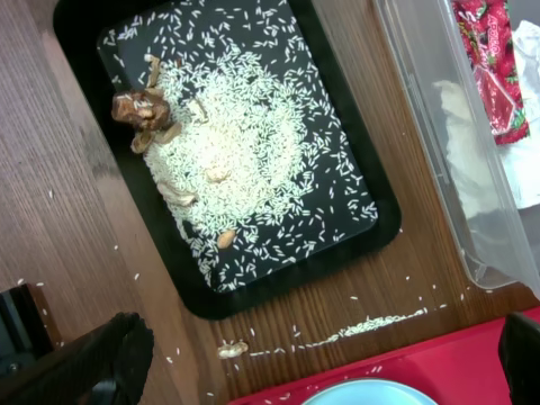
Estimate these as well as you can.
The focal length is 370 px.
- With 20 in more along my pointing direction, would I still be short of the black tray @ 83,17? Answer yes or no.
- No
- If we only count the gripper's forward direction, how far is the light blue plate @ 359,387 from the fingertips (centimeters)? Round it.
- Around 16 cm to go.
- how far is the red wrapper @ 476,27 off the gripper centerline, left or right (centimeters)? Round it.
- Something like 13 cm to the right.
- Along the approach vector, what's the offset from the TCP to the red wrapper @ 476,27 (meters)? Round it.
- 0.28 m.
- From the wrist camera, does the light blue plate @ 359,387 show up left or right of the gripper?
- Hmm, right.
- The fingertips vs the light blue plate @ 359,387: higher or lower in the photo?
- The fingertips are higher in the photo.
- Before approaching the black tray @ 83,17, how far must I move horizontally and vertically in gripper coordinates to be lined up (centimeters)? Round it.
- Move the gripper 20 cm to the left and 8 cm up.
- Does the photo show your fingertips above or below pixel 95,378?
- The fingertips appear above pixel 95,378 in the photo.
